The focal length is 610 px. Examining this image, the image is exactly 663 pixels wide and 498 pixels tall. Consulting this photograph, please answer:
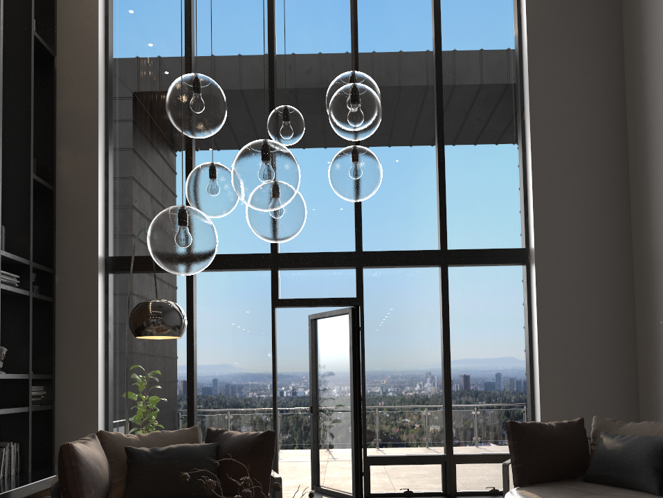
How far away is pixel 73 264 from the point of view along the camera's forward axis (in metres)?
6.04

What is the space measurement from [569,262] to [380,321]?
1.92m

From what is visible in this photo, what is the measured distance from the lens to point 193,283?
20.2 ft

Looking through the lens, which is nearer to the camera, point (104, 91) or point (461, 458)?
point (461, 458)

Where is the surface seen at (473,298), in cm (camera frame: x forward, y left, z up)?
(617, -145, -51)

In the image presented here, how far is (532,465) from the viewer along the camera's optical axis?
438cm

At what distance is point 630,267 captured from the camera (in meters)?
5.93

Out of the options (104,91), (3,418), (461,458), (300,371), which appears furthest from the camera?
(300,371)

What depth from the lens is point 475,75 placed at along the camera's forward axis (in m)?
6.66

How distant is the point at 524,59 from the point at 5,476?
20.5 ft

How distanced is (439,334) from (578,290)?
1403 mm

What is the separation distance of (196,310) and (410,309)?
219cm

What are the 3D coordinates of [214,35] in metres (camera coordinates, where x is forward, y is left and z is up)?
(6.80, 1.22, 2.19)

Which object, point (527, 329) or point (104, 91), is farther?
point (104, 91)

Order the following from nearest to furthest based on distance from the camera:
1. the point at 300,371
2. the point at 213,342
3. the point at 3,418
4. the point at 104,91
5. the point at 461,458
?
the point at 3,418 → the point at 461,458 → the point at 213,342 → the point at 104,91 → the point at 300,371

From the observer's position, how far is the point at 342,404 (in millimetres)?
6154

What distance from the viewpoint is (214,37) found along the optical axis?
6.80m

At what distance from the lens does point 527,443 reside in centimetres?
444

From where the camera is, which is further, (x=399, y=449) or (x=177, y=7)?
(x=177, y=7)

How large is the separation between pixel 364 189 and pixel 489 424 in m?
4.06

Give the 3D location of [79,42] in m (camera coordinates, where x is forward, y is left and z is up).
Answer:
(6.52, 2.52, 2.03)

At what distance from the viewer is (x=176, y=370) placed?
19.9ft

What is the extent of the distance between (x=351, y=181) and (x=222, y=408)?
400 cm
